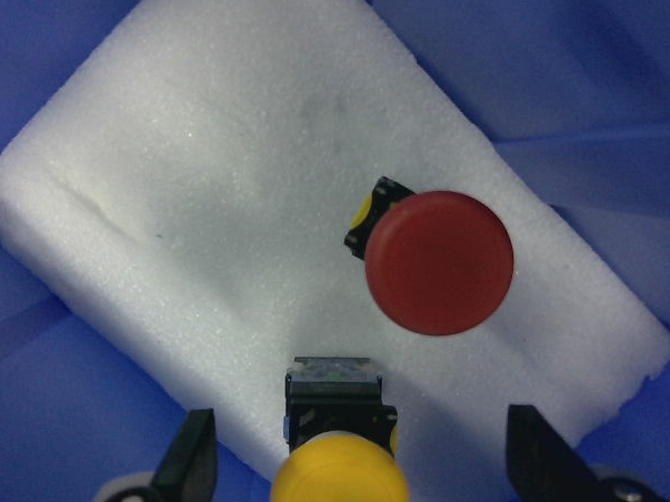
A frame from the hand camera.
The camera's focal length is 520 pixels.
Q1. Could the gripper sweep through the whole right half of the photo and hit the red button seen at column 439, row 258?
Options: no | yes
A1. yes

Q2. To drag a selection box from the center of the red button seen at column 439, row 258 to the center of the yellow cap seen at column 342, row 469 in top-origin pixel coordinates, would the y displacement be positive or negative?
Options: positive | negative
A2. positive

